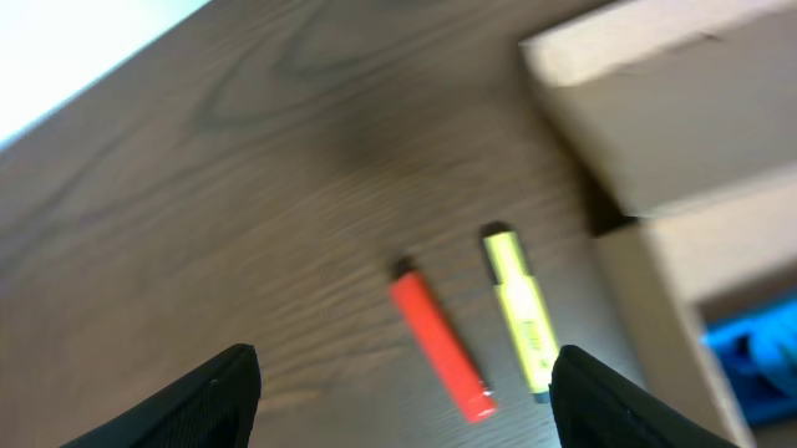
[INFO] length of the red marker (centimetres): 11.7
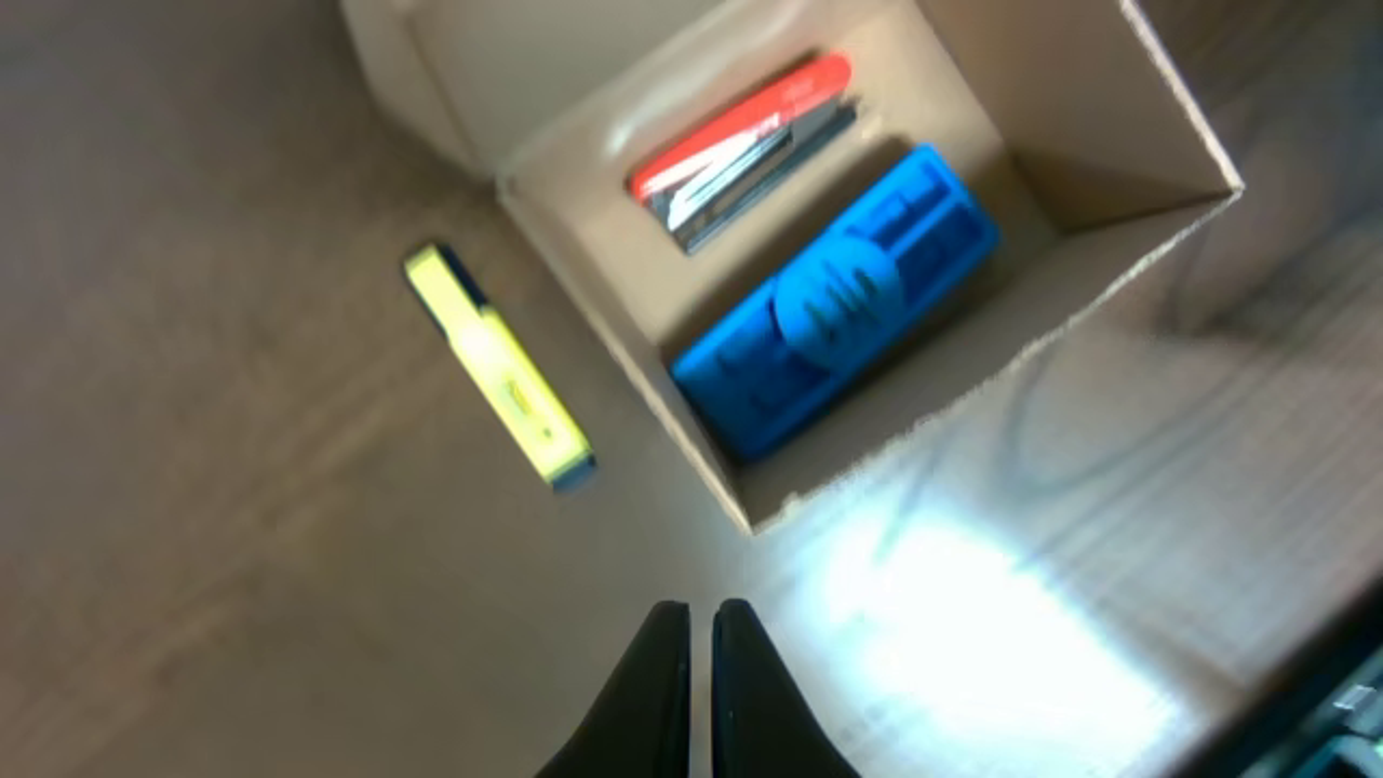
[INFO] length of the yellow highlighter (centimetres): 12.4
